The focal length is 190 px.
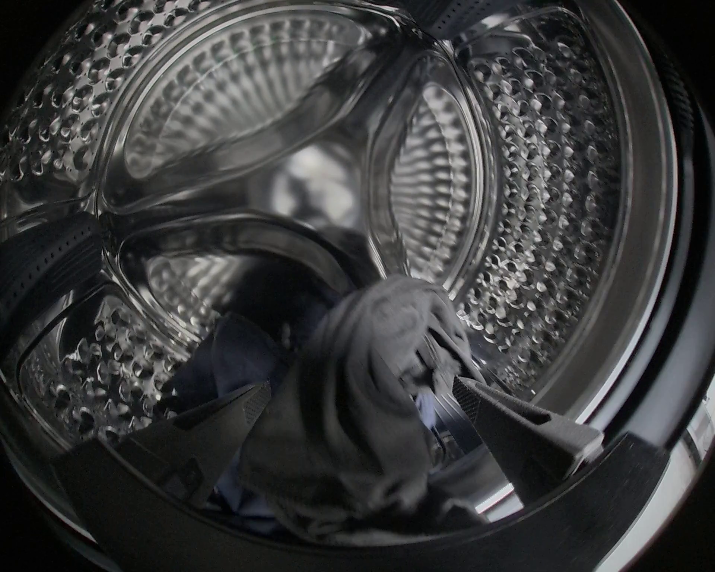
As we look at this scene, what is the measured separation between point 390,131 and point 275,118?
10.6 centimetres

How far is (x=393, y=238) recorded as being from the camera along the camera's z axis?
8.15 inches

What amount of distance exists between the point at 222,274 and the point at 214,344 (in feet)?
0.26

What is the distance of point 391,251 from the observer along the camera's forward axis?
0.21m

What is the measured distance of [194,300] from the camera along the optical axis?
179 millimetres

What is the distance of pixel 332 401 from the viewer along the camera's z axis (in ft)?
0.30

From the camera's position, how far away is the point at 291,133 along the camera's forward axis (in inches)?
5.38

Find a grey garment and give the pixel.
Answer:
(358, 418)

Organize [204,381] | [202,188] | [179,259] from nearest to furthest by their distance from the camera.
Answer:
[204,381], [202,188], [179,259]

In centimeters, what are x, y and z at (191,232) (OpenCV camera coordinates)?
(-16.8, -5.4, 15.5)

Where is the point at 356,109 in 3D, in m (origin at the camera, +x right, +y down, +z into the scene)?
(-0.001, -0.160, 0.137)

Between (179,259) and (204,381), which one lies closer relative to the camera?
(204,381)

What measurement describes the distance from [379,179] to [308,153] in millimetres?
71

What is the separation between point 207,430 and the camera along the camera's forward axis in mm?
48

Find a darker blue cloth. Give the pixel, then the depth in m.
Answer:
[239,358], 0.129 m

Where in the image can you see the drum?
(551, 187)

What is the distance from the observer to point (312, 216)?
0.577 feet

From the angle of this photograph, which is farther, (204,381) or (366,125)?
(366,125)

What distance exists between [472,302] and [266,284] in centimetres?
27.7

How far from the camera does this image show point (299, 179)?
0.16 m
